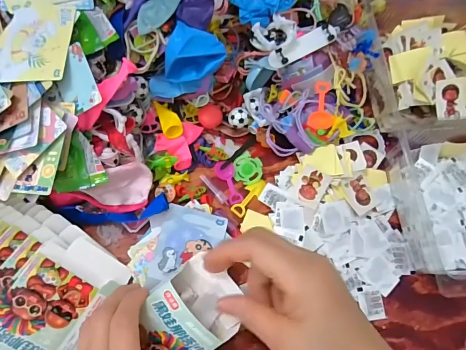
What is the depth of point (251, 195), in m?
0.38
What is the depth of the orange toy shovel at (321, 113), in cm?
39.1
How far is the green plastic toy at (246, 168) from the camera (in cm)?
38.8
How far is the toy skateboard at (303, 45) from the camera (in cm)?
38.0
